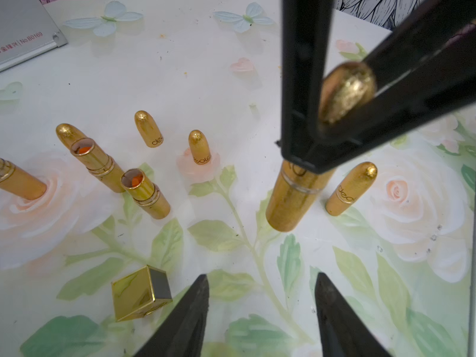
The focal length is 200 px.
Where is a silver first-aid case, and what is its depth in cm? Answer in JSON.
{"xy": [33, 30], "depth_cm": 27.3}
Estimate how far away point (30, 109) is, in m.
0.245
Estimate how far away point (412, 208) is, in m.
0.221
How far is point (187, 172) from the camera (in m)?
0.220
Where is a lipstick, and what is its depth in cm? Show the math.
Pixel: (146, 194)
Edges: (136, 203), (155, 184)
Size in pixels = √((155 − 136)² + (203 − 184)²) = 27 px
Physical size ≈ 2.1 cm
Distance from the camera = focal length × physical size / size in pixels = 200 × 2.1 / 27 = 15.6 cm
